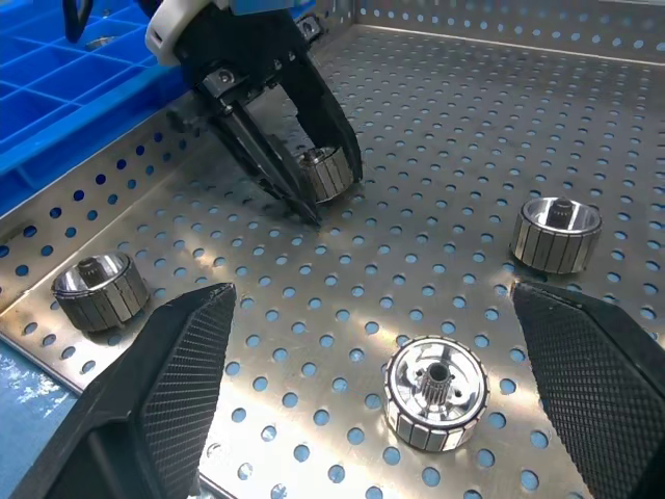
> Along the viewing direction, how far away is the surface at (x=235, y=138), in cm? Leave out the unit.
22.4
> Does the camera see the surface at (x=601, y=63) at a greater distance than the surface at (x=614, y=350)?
Yes
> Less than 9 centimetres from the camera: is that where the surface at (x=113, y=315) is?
No
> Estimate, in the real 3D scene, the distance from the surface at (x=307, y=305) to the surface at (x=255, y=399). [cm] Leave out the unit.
5.4
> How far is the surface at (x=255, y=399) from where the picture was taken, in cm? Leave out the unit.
18.1
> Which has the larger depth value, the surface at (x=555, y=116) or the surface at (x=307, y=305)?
surface at (x=555, y=116)
